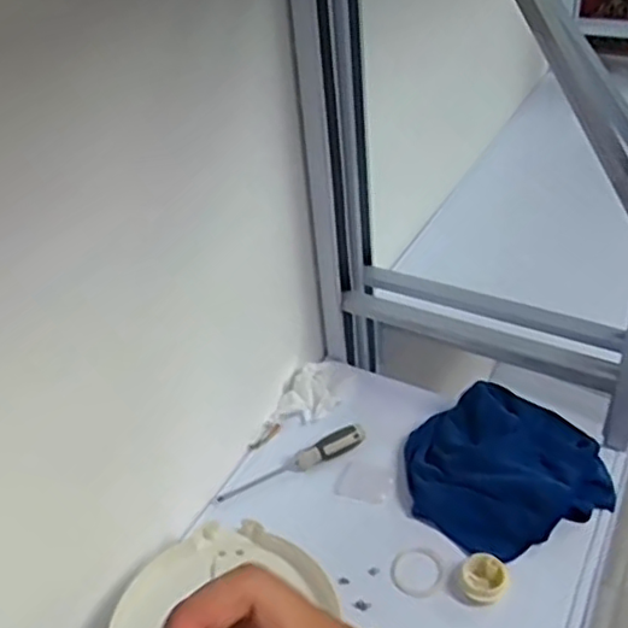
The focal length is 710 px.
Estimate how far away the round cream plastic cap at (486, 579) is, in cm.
71.1
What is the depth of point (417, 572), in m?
0.733
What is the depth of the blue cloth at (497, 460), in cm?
80.6
